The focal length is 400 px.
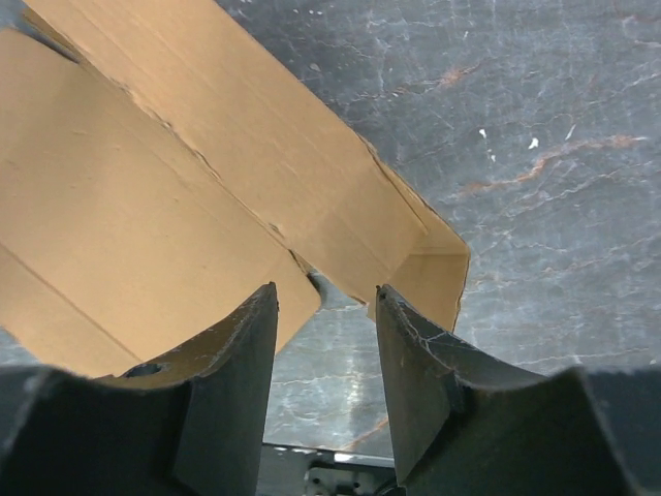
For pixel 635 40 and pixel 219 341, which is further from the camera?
pixel 635 40

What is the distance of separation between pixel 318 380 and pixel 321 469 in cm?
9.2

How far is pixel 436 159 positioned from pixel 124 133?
283 millimetres

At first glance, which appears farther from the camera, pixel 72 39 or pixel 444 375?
pixel 72 39

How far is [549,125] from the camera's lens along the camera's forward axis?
361mm

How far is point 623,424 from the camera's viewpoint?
3.2 centimetres

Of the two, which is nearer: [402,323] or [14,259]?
[402,323]

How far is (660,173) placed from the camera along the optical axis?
0.365 metres

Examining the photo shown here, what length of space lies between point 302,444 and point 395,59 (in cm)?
37.8

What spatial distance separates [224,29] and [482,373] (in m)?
0.192

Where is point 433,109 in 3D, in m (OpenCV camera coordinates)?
(0.092, -0.126, 0.360)

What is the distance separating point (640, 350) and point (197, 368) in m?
0.458

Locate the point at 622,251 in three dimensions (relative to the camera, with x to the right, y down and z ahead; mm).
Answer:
(274, 2, 375)

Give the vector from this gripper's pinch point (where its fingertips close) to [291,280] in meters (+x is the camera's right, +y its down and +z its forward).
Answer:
(-0.035, 0.013, 0.232)

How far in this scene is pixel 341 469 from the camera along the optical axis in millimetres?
403

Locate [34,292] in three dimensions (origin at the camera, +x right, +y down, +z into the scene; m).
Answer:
(-0.283, 0.042, 0.382)

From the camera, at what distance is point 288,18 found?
1.153ft

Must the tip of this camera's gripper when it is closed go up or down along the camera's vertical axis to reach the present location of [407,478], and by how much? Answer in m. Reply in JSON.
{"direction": "down", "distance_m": 0.037}

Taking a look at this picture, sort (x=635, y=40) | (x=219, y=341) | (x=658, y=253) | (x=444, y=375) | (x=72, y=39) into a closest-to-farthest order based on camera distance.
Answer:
(x=444, y=375) < (x=219, y=341) < (x=72, y=39) < (x=635, y=40) < (x=658, y=253)

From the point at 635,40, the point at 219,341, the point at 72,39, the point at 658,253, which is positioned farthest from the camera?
the point at 658,253

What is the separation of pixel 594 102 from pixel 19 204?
1.745 ft

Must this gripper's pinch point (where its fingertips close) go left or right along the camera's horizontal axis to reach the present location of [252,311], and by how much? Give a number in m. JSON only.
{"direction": "left", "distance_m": 0.020}

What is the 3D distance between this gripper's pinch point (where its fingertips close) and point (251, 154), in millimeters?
83

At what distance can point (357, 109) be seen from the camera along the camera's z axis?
1.184 feet

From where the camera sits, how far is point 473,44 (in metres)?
0.352

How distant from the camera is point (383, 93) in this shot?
1.177 feet

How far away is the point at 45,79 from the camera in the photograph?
0.355 meters
